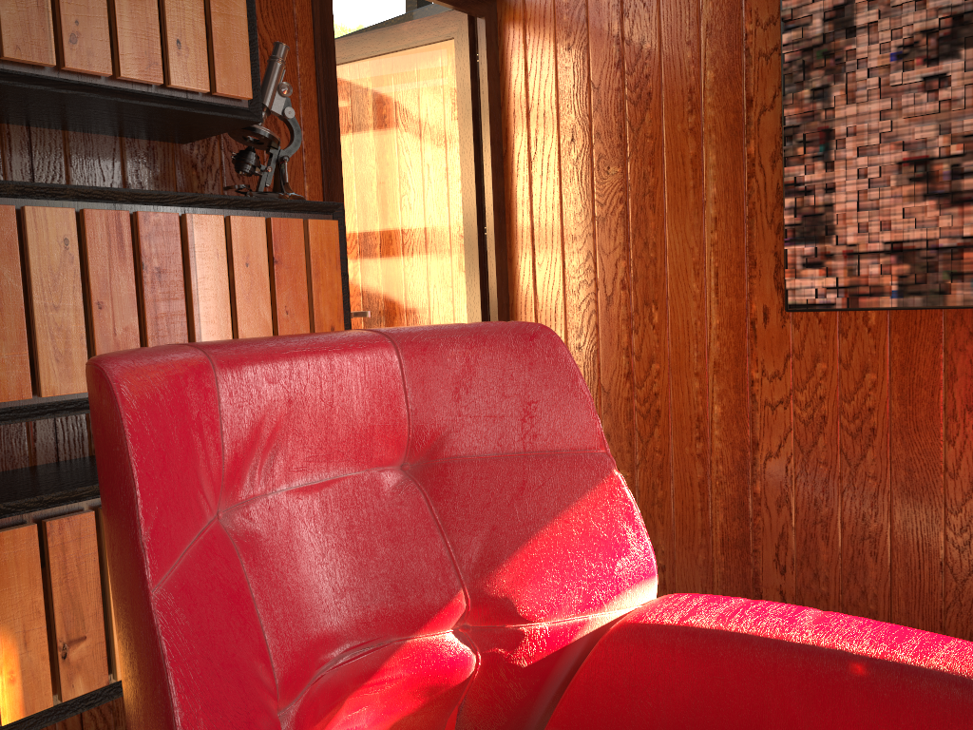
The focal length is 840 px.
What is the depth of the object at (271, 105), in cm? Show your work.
Edge pixels: (275, 41), (267, 195)
Real span ≈ 33.4 cm
Span in the image = sqrt((275 - 267)^2 + (195 - 41)^2) = 154 px
Distance from the camera = focal length * real span / span in the image = 840 * 33.4 / 154 = 182.2 cm
